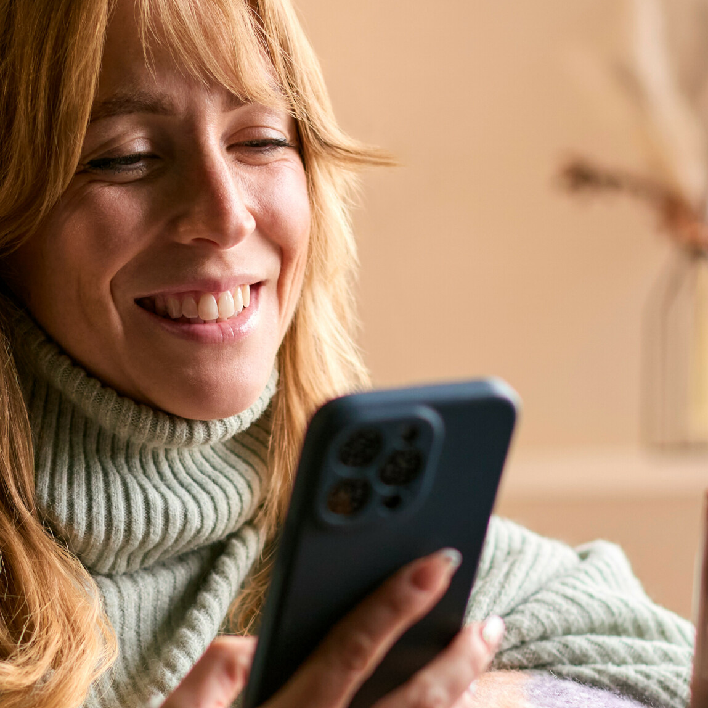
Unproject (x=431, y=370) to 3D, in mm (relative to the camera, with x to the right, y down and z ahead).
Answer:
(132, 29, 2452)

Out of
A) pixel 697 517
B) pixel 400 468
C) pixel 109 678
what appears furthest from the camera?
pixel 697 517

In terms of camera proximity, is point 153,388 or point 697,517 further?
point 697,517

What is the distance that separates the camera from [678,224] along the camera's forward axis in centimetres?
240

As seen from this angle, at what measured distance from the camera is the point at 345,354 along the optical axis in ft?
4.27

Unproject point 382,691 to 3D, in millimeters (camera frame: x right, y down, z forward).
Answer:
(14, 163, 687)

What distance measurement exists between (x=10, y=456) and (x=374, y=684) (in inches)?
16.7

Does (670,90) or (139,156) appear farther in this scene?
(670,90)

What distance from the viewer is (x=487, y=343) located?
243cm

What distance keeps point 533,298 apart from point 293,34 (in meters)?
1.37

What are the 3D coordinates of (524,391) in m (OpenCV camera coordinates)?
(0.29, 0.06, 2.43)

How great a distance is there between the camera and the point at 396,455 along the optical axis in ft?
2.02

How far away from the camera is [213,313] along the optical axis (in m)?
1.04

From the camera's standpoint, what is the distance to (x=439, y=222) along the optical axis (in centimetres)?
246

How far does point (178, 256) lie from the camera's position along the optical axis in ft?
3.36

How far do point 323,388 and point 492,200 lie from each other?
1287mm

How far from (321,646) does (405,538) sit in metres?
0.06

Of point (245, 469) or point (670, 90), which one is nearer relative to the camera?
point (245, 469)

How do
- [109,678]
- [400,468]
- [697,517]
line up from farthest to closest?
[697,517] > [109,678] > [400,468]

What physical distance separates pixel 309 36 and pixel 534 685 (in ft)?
5.72

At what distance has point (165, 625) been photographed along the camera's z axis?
104 cm

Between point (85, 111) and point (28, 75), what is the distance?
0.18 ft

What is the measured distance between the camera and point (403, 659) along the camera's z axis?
69cm
